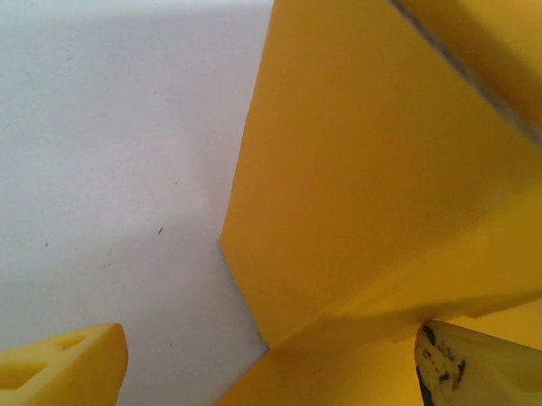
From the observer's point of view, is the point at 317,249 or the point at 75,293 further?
the point at 75,293

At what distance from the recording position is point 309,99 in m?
0.062

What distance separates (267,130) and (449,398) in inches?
2.74

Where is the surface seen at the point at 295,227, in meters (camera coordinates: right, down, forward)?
(0.005, 0.005, 0.078)

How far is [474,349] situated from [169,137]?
0.115 meters

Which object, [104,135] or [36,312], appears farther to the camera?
[104,135]

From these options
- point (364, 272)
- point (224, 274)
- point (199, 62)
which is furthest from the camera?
point (199, 62)

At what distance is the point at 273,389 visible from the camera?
0.116m

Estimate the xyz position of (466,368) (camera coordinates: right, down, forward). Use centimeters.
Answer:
(3.9, 3.3, 7.0)

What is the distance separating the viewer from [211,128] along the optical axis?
0.464ft

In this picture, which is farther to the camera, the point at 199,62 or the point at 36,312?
the point at 199,62

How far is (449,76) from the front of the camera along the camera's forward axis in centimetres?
4.0

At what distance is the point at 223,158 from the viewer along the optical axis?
0.455 ft

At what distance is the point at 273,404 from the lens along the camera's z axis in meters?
0.114

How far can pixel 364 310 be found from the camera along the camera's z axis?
7.5cm

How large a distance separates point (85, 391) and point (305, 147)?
69 mm

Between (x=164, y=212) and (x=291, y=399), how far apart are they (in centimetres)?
7.6

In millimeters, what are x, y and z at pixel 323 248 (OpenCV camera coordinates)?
(10, 9, 71)

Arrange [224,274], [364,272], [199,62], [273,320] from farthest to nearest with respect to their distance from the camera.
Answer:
[199,62]
[224,274]
[273,320]
[364,272]

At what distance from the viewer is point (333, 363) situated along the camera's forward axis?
0.124 m

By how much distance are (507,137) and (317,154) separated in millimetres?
32

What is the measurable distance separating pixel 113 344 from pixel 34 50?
0.112m

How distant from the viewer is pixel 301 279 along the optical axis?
0.269 ft
